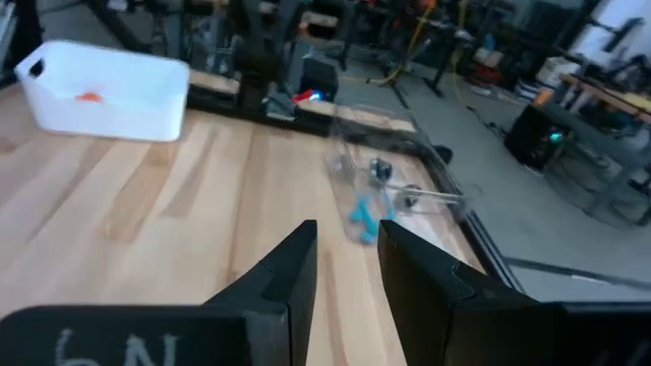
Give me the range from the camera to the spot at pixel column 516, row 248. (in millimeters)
2057

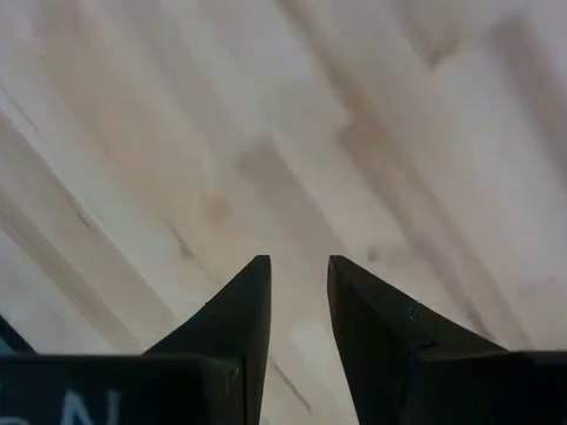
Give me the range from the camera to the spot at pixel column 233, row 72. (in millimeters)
204

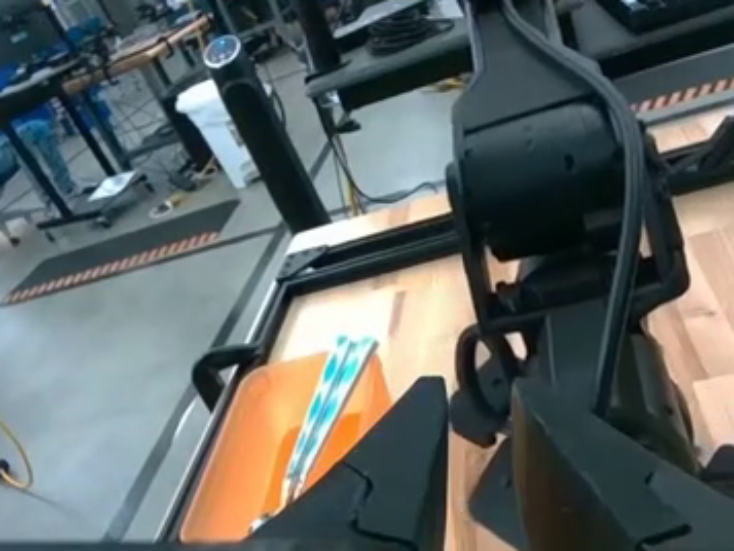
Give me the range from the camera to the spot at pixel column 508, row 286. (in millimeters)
267

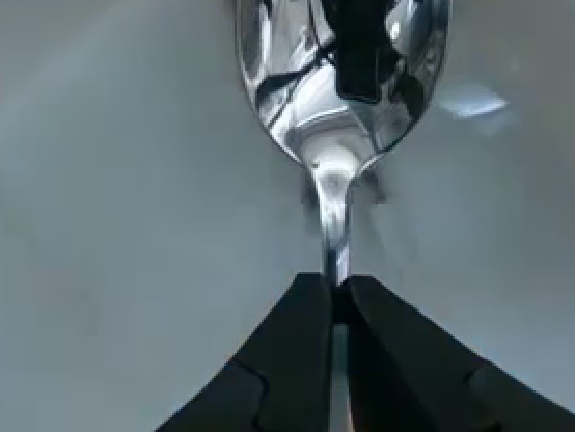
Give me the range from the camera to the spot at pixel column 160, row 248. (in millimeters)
176

